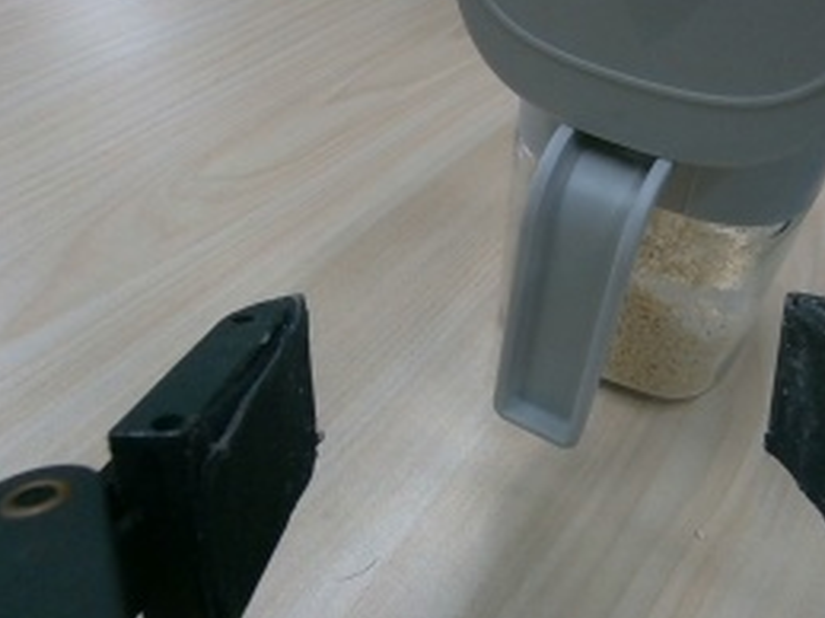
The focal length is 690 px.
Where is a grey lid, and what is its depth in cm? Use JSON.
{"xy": [695, 23], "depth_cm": 10.7}
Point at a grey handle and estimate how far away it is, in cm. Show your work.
Position in the image: (597, 183)
Opposite edges: (513, 269), (619, 304)
Span in the image = sqrt((619 - 513)^2 + (304 - 269)^2) = 112 px
Physical span: about 2.2 cm
Depth = focal length * physical span / span in the image = 690 * 2.2 / 112 = 13.6 cm
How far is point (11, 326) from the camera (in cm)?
20.4
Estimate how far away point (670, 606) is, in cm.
15.9
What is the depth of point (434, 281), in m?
0.228
